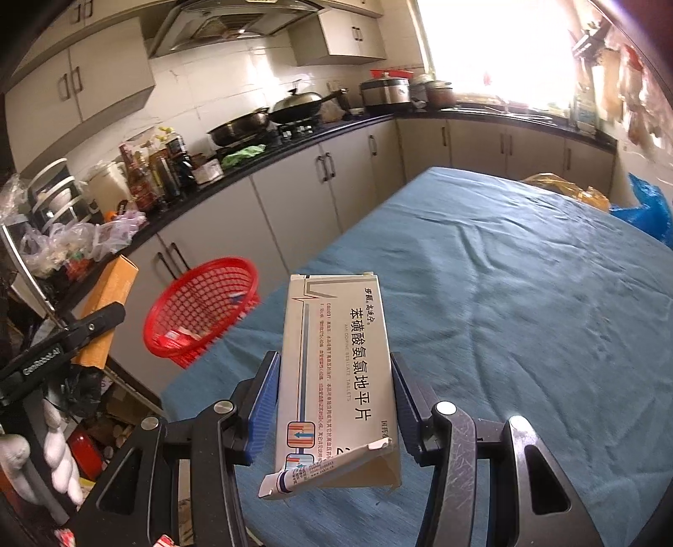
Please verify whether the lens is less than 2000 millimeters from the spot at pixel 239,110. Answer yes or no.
yes

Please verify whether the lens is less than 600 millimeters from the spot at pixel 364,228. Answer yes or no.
yes

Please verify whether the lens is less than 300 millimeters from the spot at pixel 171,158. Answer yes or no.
no

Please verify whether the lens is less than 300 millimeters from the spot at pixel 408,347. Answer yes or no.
yes

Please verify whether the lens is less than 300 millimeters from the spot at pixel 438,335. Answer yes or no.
yes

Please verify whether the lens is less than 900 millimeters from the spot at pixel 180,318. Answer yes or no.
yes

